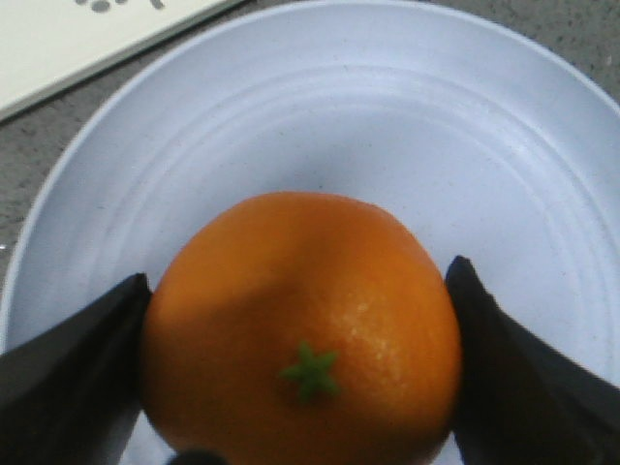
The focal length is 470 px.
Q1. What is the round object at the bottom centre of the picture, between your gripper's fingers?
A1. An orange fruit, like a mandarin

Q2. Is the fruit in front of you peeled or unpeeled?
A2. The fruit is whole and unpeeled.

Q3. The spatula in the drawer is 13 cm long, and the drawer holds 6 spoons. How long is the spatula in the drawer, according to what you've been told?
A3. The spatula in the drawer is 13 cm long.

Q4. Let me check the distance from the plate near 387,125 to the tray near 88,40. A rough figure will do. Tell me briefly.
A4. About 127 mm, straight-line.

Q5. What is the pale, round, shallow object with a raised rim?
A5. A plate

